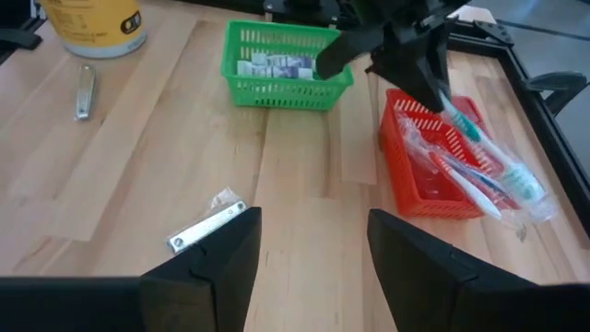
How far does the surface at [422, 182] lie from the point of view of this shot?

341 millimetres

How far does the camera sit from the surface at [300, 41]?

413 millimetres

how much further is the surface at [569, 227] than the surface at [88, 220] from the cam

75 millimetres

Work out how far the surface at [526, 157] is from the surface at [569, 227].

101 millimetres

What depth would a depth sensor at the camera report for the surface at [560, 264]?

319 millimetres

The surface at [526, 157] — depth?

404 millimetres

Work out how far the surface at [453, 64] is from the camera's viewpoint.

505 millimetres

